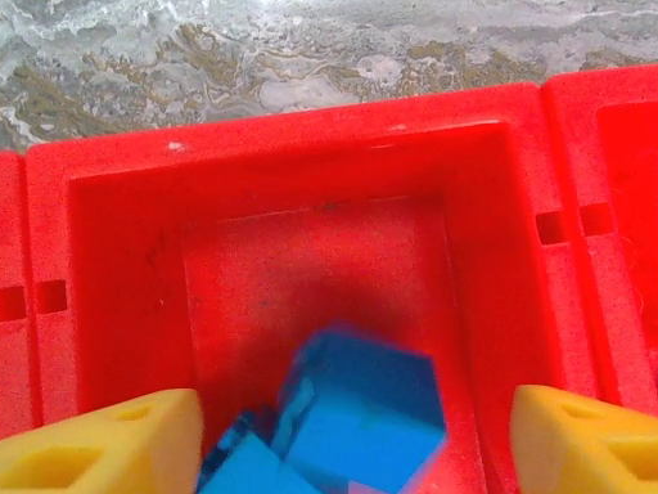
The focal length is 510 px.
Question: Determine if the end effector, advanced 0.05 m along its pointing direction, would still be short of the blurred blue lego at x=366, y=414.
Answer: No

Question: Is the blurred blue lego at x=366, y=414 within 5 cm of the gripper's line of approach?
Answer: Yes

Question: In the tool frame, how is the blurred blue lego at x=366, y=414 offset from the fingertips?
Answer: 0.004 m to the right, 0.029 m down and 0.029 m forward

